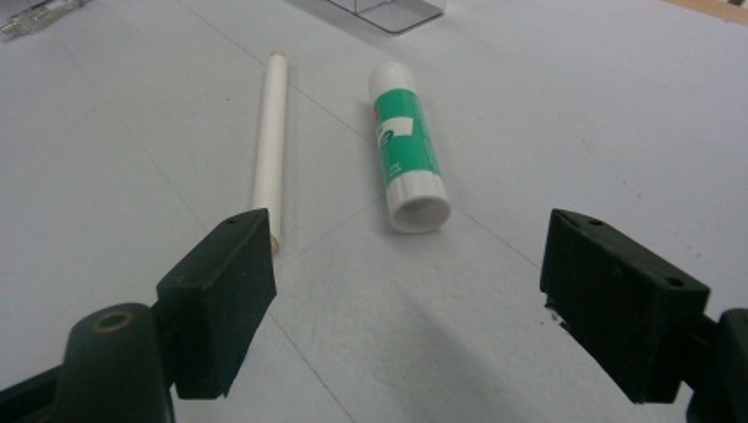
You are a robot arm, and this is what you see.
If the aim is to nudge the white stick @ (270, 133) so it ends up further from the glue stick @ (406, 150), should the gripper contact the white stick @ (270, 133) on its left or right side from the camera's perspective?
right

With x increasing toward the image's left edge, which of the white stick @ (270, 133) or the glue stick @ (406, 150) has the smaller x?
the glue stick

